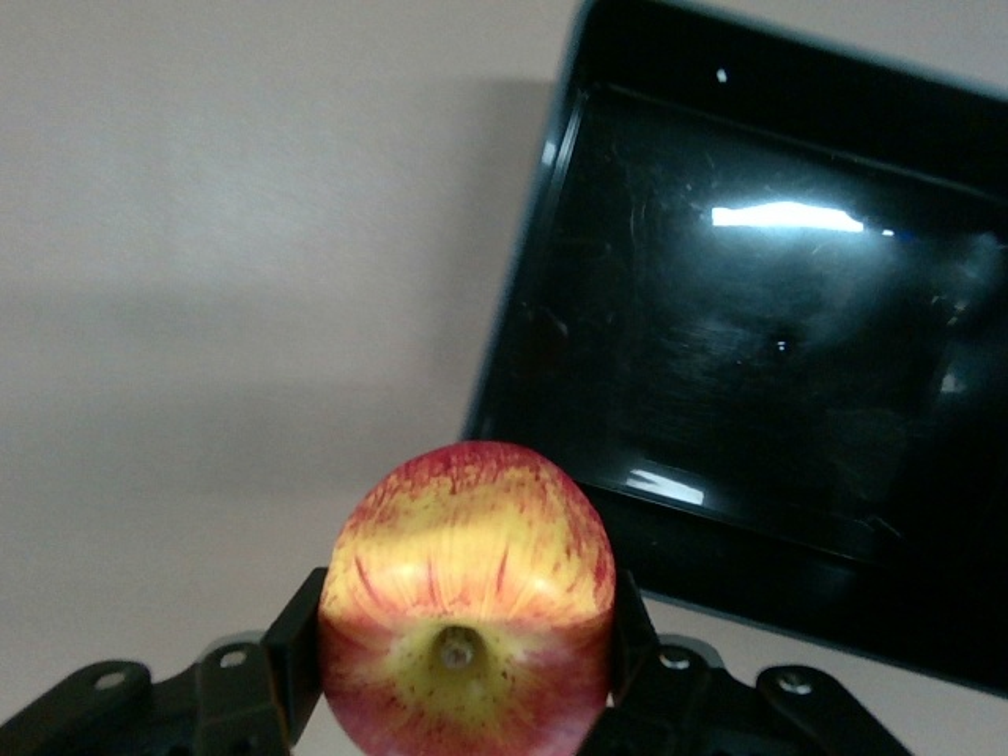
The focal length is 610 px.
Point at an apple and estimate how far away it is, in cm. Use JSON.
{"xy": [466, 602], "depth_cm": 11.8}
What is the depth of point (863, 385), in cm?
35.1
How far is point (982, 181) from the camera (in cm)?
31.2
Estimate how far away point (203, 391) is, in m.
0.381
